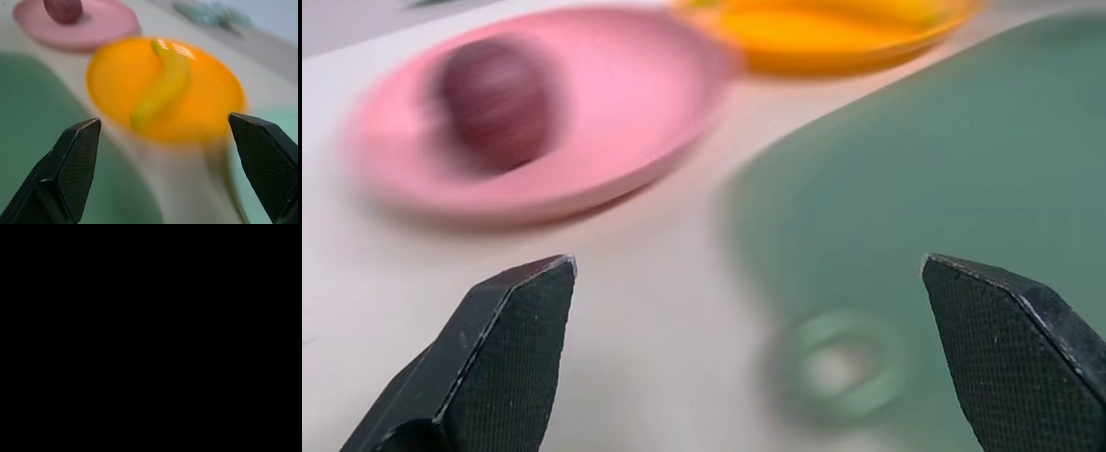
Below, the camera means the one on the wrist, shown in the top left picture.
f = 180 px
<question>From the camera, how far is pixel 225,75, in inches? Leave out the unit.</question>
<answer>10.7</answer>
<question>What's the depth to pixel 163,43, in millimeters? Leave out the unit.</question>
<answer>298</answer>
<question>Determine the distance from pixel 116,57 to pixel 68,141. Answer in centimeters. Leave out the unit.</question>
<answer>22.1</answer>
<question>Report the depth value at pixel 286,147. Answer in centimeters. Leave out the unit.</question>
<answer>6.3</answer>
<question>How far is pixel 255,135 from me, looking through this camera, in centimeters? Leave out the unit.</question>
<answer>7.8</answer>
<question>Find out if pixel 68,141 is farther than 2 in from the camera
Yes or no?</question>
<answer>Yes</answer>
